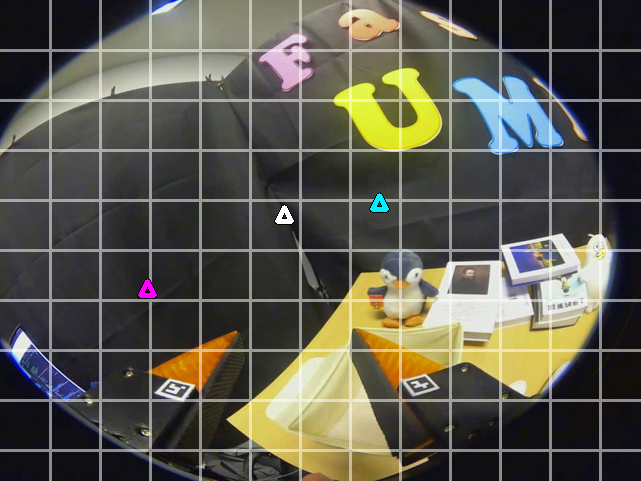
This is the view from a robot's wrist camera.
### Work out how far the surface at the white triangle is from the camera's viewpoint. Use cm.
103.9 centimeters.

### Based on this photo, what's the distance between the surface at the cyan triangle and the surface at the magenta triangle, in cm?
90.3 centimeters.

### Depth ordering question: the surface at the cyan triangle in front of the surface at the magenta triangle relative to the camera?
Nope.

